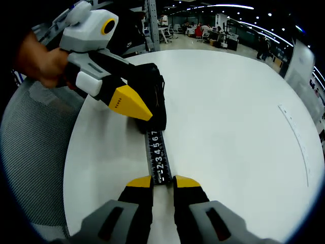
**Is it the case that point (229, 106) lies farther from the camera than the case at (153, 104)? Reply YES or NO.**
YES

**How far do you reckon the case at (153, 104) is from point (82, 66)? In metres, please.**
Roughly 0.101 m in a straight line.

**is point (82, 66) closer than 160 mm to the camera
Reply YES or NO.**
YES

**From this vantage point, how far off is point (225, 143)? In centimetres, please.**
Point (225, 143) sits about 14.5 cm away.

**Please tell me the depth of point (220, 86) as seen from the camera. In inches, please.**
I'd estimate 9.0 in.

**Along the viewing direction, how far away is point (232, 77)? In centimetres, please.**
Around 25.9 cm.

